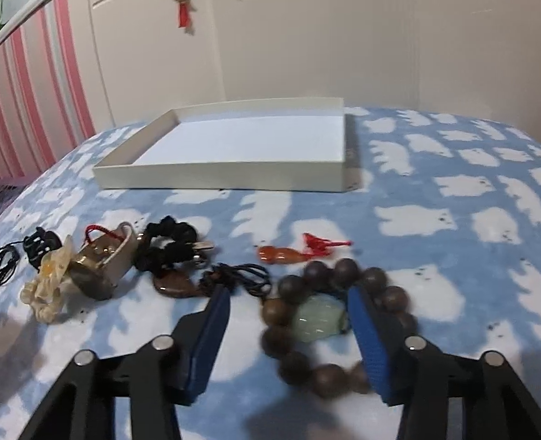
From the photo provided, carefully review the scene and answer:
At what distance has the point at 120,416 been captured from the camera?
117 mm

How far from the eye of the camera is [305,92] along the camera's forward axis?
0.504 meters

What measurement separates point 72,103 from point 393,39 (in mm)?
1585

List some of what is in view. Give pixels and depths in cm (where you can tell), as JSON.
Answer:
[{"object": "white tray", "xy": [219, 176], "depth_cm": 28.8}, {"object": "blanket-covered bed", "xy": [492, 263], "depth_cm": 16.7}, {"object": "wooden bead bracelet", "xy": [314, 277]}]

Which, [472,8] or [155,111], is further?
[155,111]

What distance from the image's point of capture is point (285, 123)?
1.408 ft

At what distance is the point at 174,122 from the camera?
498mm

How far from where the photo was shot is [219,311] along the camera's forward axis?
101 millimetres

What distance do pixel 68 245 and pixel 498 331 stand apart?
0.328 metres

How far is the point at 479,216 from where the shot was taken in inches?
8.31

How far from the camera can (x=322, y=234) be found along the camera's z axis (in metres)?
0.224

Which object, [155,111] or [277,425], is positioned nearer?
[277,425]

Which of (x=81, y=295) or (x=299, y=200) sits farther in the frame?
(x=299, y=200)

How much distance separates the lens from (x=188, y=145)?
1.352 feet

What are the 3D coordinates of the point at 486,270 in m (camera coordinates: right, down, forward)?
(0.163, 0.039, 0.164)

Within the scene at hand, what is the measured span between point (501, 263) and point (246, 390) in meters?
0.208

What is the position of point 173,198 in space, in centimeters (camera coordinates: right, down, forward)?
(-10.8, -2.4, 29.8)

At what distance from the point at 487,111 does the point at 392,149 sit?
0.360 meters
